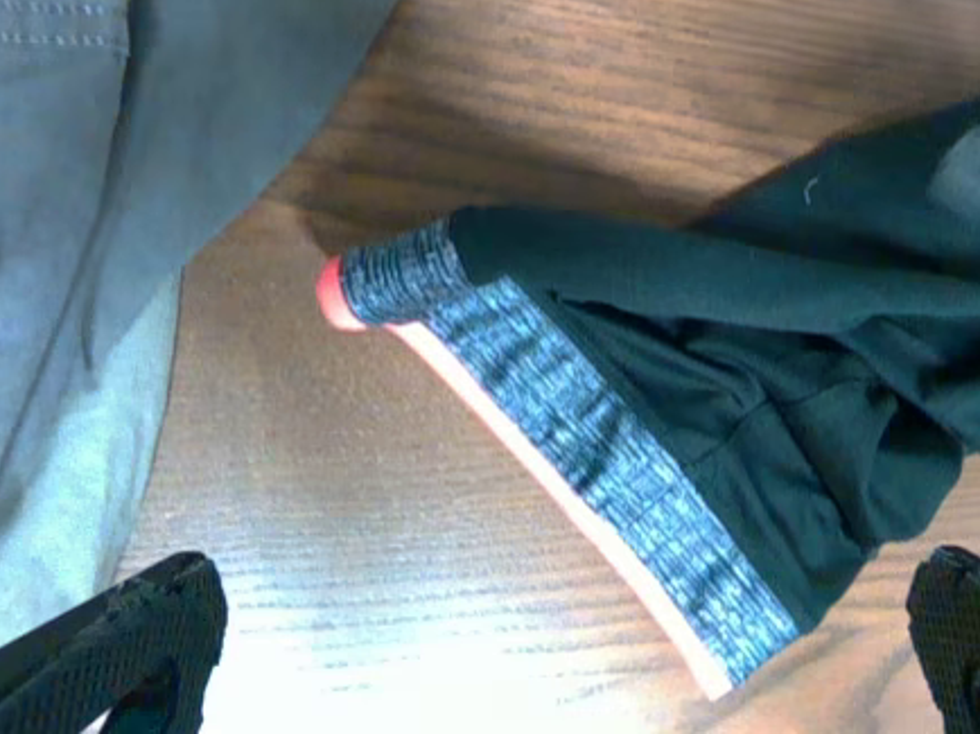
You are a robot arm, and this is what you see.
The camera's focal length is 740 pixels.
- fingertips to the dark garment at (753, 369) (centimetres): 22.6
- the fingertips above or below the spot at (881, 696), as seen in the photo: above
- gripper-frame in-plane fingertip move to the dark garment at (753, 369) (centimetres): right 7.7 and down 7.8
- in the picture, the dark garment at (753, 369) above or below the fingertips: above
